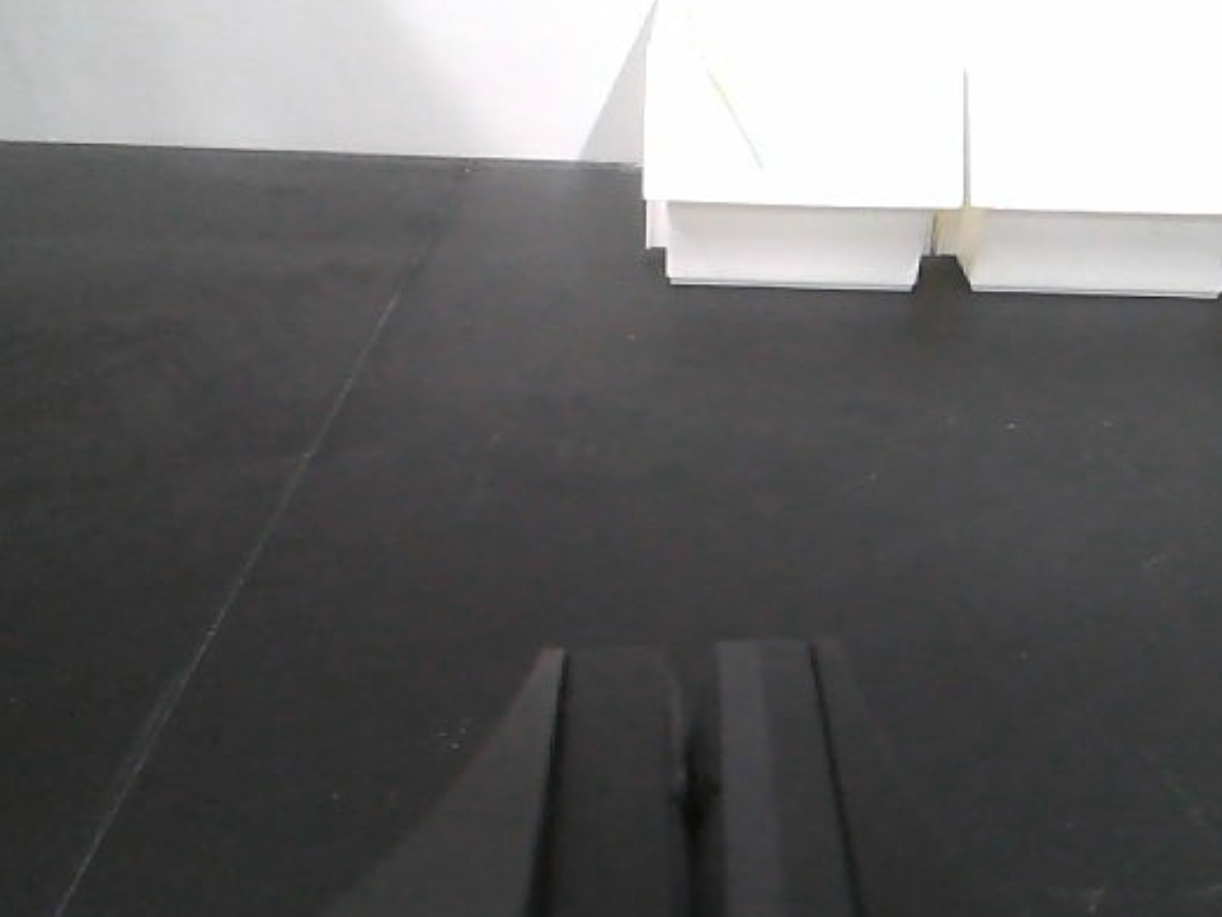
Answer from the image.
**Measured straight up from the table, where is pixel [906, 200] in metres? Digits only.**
0.056

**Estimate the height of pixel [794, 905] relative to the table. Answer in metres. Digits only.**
0.171

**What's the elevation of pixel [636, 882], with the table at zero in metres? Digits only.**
0.169

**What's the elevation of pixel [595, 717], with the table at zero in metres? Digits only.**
0.165

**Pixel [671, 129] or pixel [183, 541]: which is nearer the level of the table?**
pixel [183, 541]

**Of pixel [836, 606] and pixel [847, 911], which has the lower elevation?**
pixel [836, 606]

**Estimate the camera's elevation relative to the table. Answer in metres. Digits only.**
0.238

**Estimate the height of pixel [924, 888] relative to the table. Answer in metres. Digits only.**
0.170

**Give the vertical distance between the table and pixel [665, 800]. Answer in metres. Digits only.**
0.168

